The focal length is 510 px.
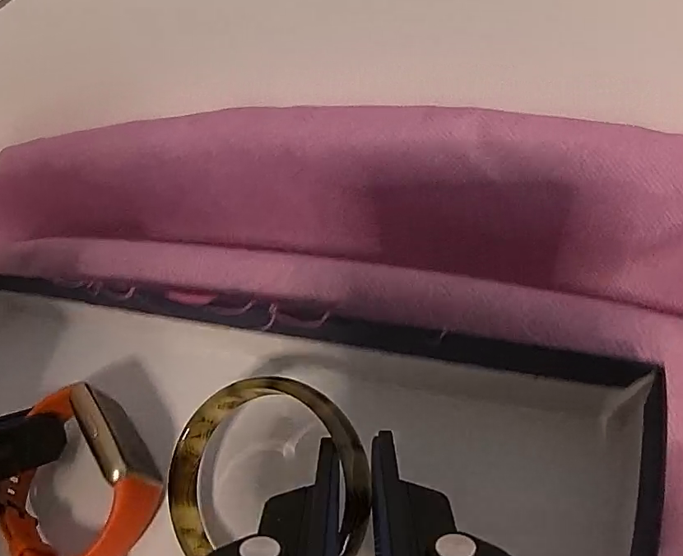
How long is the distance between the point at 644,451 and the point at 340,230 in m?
0.14

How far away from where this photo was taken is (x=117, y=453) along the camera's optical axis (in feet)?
0.44

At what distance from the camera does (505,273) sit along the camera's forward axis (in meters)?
0.18

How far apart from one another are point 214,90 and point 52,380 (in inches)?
5.70

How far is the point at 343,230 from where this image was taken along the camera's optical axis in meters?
0.20

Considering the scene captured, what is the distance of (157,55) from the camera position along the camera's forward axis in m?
0.20

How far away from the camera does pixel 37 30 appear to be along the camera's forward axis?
0.21 metres

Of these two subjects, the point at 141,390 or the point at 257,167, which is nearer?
the point at 141,390

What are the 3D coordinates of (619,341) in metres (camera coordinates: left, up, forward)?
(-0.080, -0.017, 0.129)

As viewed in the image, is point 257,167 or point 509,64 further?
point 257,167

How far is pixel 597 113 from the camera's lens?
0.496 feet

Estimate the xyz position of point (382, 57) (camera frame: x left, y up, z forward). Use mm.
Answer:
(-14, 80, 171)

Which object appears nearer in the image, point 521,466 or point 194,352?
point 521,466

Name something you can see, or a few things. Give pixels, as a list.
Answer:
- amber tortoiseshell bangle (266,467)

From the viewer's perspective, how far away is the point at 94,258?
20.8 cm

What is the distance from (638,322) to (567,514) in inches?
2.36

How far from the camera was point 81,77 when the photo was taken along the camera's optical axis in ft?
0.75

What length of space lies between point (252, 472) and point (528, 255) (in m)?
0.12
